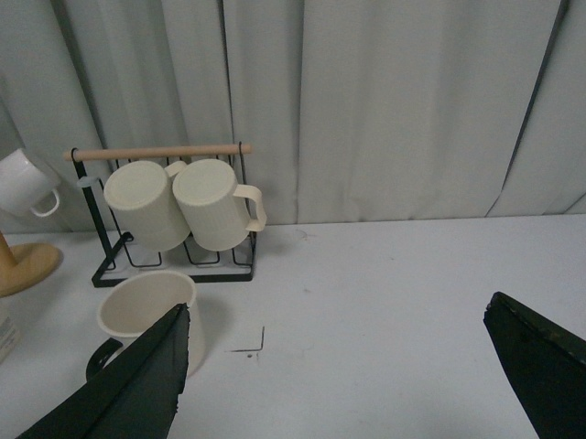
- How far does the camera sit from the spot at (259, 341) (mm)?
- The camera is 413 mm from the spot at (259, 341).
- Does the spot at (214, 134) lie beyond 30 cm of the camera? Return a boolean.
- true
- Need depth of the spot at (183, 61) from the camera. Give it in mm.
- I'd estimate 447 mm.
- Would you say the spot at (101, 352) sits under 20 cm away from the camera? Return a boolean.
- false
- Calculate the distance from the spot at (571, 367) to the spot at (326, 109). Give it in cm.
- About 46.0 cm, straight-line.
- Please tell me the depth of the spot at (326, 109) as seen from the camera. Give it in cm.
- Somewhere near 49.4 cm.
